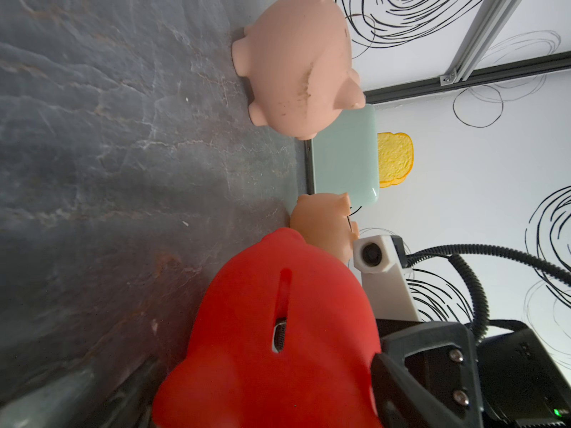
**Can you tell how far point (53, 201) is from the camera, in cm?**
7.1 centimetres.

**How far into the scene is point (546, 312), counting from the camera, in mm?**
642 millimetres.

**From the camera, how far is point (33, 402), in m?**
0.063 metres.

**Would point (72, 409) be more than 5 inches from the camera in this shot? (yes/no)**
No.

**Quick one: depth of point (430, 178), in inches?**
29.0 inches.

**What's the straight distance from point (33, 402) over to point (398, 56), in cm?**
82.6 centimetres.

